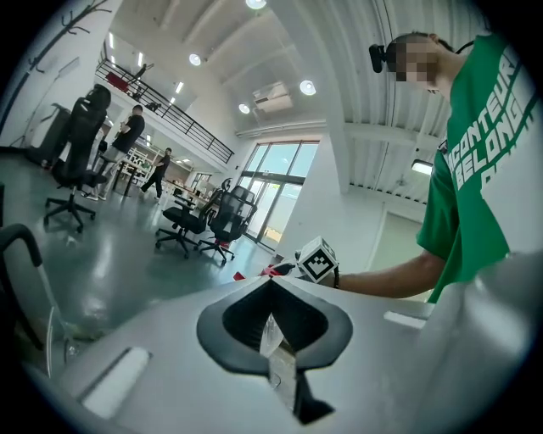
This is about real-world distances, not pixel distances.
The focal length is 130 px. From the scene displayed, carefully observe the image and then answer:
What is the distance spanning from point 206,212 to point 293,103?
500.9 cm

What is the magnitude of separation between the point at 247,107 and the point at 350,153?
489.8 cm

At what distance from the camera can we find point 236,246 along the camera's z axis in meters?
2.972

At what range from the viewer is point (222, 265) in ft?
5.583

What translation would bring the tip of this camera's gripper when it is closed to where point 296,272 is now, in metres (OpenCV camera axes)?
(0.054, 0.084, 0.185)

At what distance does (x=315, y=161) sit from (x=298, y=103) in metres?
2.405

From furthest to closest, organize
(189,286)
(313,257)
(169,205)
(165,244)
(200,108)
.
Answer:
(200,108) → (169,205) → (165,244) → (189,286) → (313,257)

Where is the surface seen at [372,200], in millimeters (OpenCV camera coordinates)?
(2496, -378, 2673)

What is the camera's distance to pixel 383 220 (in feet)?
8.061

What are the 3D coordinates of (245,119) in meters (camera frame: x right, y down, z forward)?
(-1.298, -4.988, 5.743)

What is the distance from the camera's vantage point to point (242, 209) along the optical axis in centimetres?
170.3

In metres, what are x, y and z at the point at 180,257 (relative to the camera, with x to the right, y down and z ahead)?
(-1.089, 0.501, 1.337)

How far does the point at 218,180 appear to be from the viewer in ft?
20.957

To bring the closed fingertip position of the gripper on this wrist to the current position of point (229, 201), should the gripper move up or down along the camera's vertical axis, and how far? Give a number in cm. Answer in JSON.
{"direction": "up", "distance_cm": 24.4}

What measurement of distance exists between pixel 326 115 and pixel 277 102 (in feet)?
12.592

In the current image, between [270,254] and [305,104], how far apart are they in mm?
5299

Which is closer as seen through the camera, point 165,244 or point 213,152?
point 165,244

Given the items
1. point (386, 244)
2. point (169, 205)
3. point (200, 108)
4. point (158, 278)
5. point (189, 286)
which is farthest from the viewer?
point (200, 108)

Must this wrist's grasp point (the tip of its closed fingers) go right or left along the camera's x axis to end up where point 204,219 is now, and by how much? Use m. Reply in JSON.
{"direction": "left", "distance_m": 0.894}

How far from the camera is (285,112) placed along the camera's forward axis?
447.0 cm

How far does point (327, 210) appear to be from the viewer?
10.545 ft

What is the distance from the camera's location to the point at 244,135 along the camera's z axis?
6054 mm

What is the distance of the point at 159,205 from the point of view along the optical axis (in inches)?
115.65

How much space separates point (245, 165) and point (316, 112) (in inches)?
151.02

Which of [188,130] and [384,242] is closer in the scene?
[384,242]

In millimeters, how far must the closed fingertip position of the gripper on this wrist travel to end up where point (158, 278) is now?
1280

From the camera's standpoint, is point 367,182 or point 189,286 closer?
point 189,286
